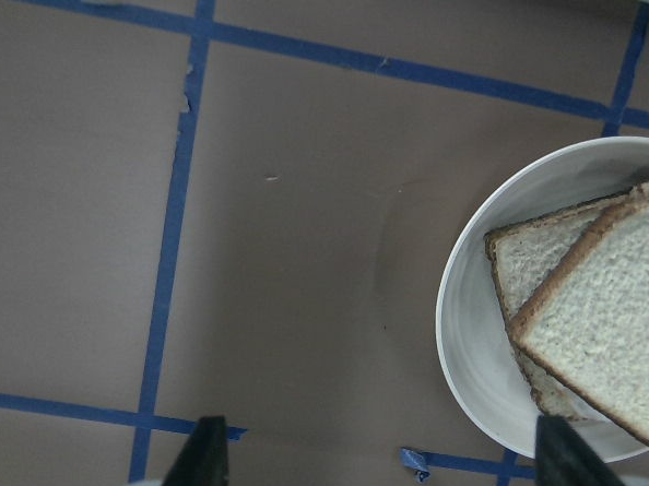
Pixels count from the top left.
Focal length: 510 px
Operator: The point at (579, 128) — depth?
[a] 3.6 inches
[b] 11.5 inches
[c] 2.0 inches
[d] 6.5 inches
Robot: b
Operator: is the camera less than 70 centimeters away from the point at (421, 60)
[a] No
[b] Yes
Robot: b
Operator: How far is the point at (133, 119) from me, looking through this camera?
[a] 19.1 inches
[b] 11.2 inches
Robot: b
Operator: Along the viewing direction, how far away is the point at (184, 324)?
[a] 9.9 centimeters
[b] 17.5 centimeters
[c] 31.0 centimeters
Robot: c
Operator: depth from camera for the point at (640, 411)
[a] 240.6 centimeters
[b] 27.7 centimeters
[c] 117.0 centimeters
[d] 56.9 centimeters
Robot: b
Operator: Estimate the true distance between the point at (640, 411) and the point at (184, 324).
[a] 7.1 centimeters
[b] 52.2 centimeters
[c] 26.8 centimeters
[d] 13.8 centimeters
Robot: c
